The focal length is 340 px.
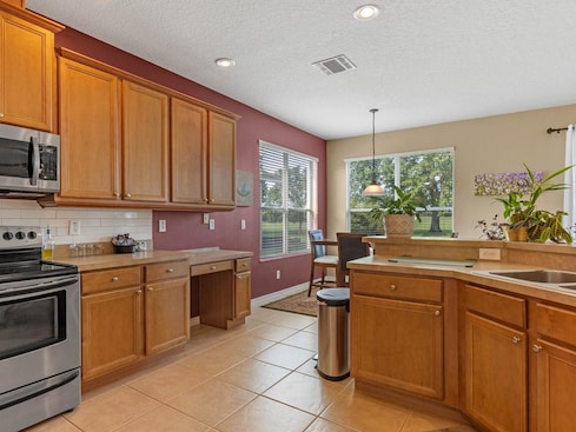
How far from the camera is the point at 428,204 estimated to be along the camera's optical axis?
575cm

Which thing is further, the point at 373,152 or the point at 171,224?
the point at 373,152

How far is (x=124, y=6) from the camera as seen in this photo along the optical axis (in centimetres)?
241

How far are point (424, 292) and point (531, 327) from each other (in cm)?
59

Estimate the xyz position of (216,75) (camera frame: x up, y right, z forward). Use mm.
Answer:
(1481, -767, 3628)

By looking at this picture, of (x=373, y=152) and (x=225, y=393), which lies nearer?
(x=225, y=393)

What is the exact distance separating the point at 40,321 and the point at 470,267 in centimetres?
259

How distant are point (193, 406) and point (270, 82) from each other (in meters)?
3.21

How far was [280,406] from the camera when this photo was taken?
85.1 inches

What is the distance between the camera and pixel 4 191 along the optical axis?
208 centimetres

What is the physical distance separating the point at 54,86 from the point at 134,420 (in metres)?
2.25

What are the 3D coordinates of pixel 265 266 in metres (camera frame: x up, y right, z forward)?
(-0.73, -0.33, 4.87)

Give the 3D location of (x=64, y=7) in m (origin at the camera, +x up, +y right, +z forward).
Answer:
(1.49, -1.61, 2.42)

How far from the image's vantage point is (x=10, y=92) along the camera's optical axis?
6.72 ft

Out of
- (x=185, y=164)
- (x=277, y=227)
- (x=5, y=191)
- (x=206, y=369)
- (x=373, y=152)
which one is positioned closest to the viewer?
(x=5, y=191)

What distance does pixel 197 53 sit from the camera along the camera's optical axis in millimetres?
3124

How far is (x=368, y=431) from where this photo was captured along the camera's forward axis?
6.31ft

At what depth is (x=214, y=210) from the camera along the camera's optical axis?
3706 millimetres

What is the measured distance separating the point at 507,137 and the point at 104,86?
17.1 feet

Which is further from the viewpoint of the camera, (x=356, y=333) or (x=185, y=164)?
(x=185, y=164)

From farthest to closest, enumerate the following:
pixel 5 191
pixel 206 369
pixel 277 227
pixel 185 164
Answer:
pixel 277 227 > pixel 185 164 > pixel 206 369 > pixel 5 191

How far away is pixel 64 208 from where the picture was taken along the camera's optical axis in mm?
2642

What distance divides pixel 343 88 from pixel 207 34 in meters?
1.80
